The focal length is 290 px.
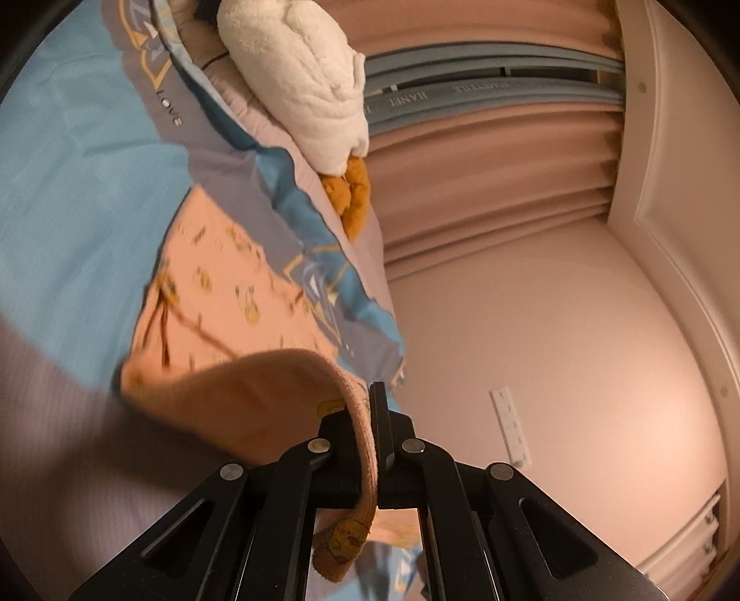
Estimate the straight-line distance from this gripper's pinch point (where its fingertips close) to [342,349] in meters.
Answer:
0.474

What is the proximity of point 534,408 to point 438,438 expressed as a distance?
0.470m

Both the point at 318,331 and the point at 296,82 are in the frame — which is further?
the point at 318,331

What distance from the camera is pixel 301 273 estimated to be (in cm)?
50.7

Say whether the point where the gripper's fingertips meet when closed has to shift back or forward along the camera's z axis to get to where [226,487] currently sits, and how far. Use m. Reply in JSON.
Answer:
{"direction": "back", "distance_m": 0.073}

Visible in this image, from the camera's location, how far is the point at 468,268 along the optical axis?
5.151 ft

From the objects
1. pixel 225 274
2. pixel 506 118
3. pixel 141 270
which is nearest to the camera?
pixel 141 270

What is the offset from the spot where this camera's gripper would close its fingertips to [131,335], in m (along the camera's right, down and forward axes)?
(-0.165, -0.021, 0.013)

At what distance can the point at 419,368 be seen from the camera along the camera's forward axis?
4.522ft

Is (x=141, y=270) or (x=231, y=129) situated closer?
(x=141, y=270)

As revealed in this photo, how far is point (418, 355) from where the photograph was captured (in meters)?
1.416

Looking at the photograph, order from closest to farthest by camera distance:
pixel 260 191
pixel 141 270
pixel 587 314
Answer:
1. pixel 141 270
2. pixel 260 191
3. pixel 587 314

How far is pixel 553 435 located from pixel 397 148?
145.8 centimetres

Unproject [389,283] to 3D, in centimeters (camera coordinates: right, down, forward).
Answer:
(10.9, -19.0, 168.9)

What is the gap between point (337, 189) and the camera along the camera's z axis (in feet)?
2.142

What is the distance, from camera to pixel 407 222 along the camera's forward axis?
1445 mm

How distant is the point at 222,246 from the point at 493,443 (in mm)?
1252

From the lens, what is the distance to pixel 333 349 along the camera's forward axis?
0.516 meters

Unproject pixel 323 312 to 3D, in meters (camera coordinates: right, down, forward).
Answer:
(-0.094, -0.005, 0.562)

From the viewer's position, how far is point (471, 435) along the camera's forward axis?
1.137 m

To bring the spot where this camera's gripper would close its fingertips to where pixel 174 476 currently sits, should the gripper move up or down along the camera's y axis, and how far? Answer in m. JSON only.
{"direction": "down", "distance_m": 0.075}

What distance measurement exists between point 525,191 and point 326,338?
1.451 metres

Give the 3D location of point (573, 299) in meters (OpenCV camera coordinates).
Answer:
(1.103, -0.088, 1.266)

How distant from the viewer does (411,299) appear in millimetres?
1592

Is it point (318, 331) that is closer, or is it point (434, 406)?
point (318, 331)

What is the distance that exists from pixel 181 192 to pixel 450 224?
148.5cm

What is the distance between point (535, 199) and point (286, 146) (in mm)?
1522
